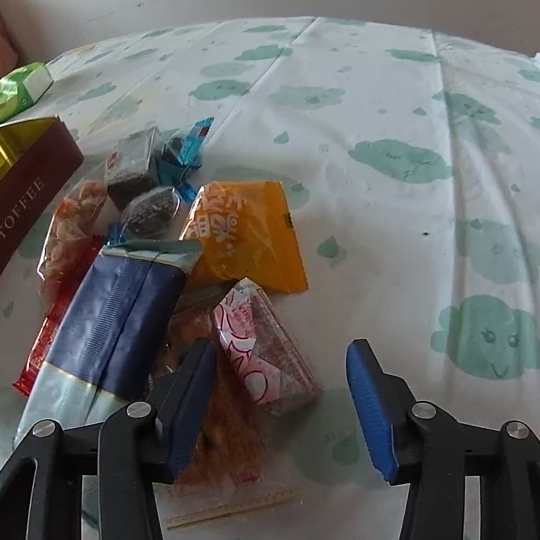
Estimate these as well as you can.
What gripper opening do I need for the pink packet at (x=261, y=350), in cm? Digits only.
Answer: 2.1
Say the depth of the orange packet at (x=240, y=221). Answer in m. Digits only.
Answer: 0.151
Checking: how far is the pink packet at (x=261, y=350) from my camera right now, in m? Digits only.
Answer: 0.104
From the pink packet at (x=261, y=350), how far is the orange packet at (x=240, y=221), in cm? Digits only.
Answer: 6.7
